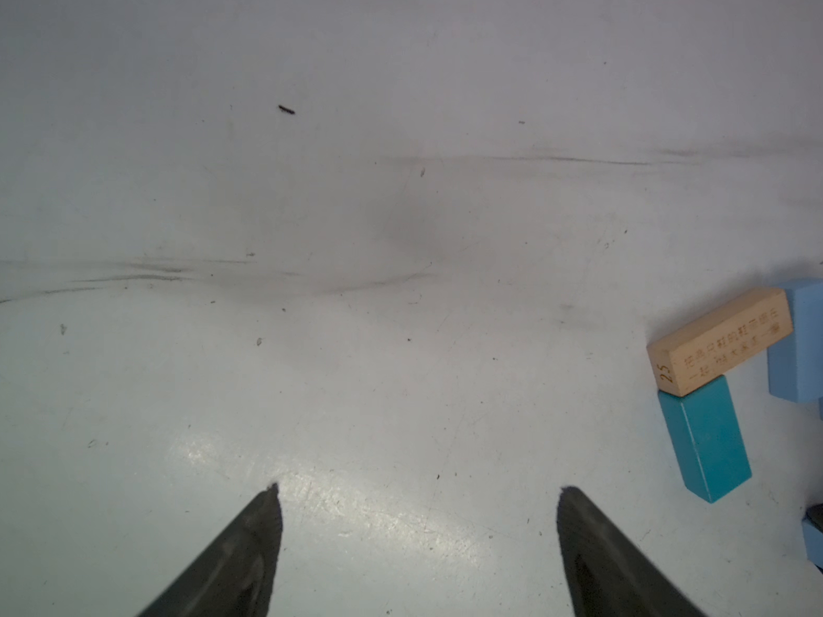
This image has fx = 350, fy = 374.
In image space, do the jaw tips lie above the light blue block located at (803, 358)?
no

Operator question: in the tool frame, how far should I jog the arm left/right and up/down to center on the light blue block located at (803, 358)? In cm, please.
21.4 to the right, then 2.2 down

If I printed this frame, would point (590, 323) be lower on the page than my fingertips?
no

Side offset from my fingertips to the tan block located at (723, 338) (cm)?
16.2 to the right

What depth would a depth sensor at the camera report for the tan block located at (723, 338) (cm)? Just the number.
17.9

